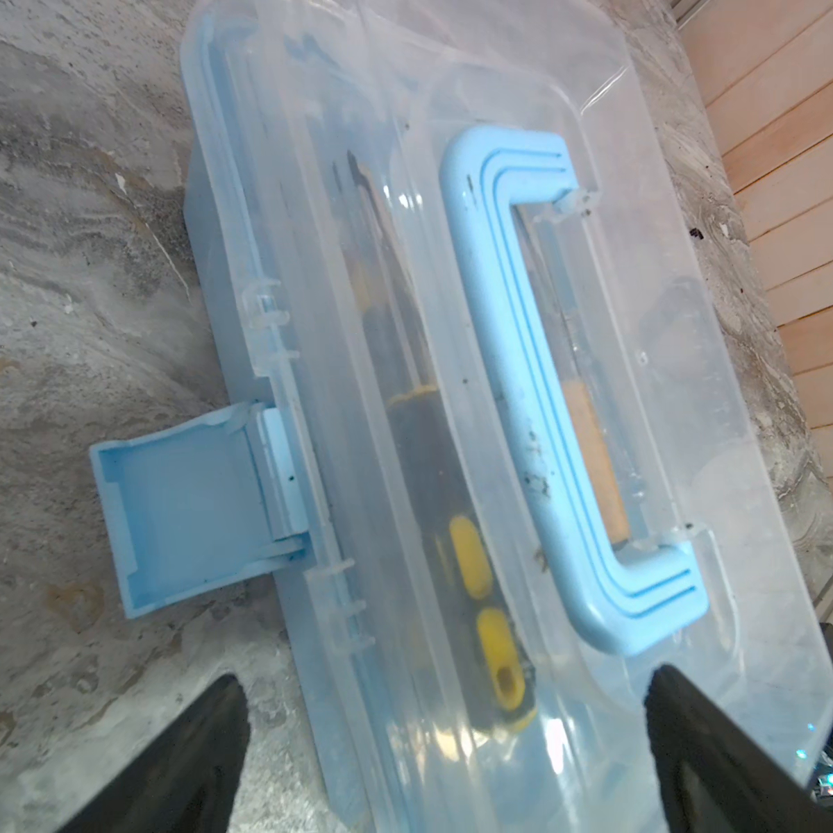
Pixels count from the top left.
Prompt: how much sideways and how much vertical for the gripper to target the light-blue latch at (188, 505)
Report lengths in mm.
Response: 77 millimeters left and 5 millimeters up.

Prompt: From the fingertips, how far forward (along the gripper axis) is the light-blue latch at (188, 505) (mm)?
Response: 57 millimeters forward.

